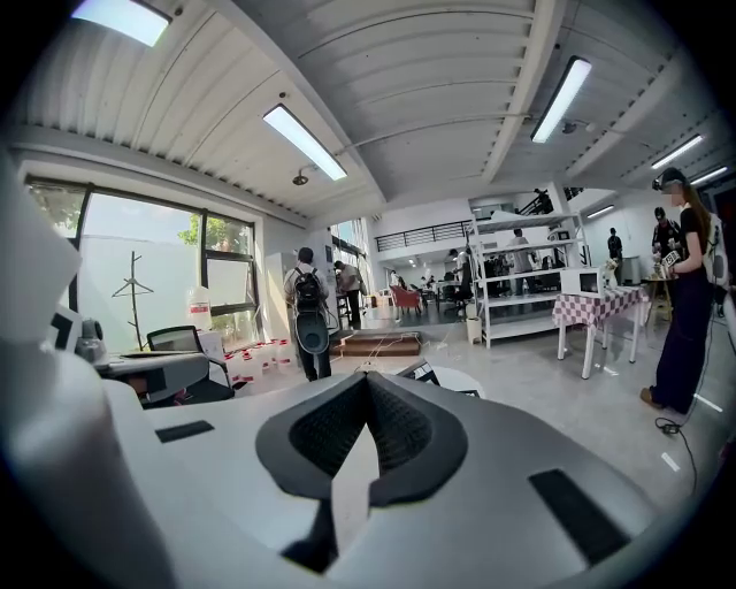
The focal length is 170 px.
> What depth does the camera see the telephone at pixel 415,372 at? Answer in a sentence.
The depth is 0.61 m.
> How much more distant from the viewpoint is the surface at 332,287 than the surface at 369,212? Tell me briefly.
Roughly 0.55 m farther from the camera.
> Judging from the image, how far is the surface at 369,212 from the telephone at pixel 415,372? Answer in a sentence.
It comes to 3.24 m.
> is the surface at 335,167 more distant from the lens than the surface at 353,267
No.
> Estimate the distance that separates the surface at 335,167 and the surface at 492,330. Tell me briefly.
Straight line: 3.12 m.
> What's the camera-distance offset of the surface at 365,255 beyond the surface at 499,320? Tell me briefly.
Looks like 3.06 m.
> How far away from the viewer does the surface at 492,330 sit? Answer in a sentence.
That's 2.34 m.
